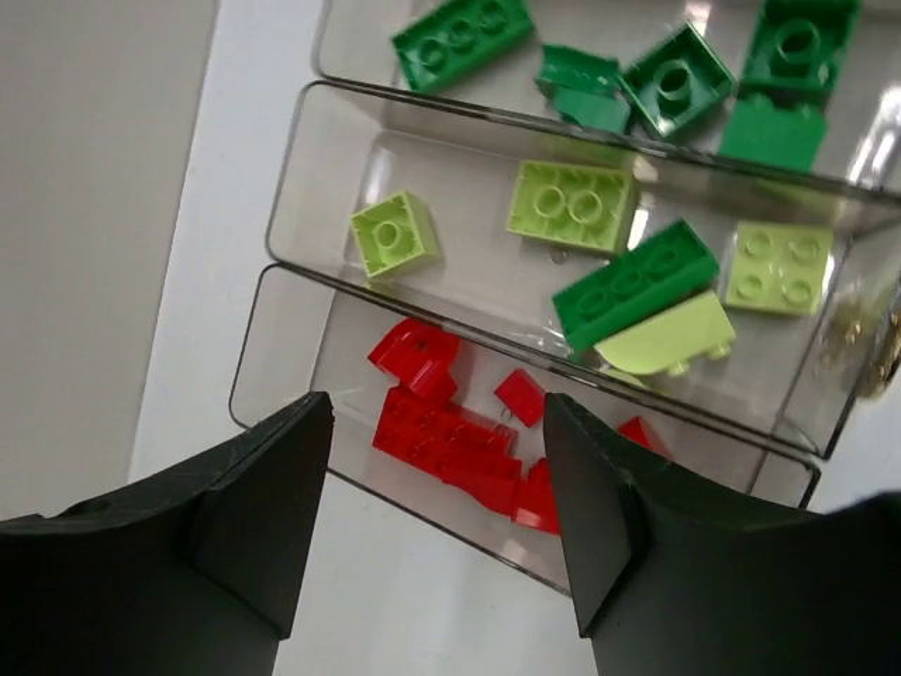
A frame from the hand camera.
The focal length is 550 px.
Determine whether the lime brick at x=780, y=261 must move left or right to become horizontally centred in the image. left
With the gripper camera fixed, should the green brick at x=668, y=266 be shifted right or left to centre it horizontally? left
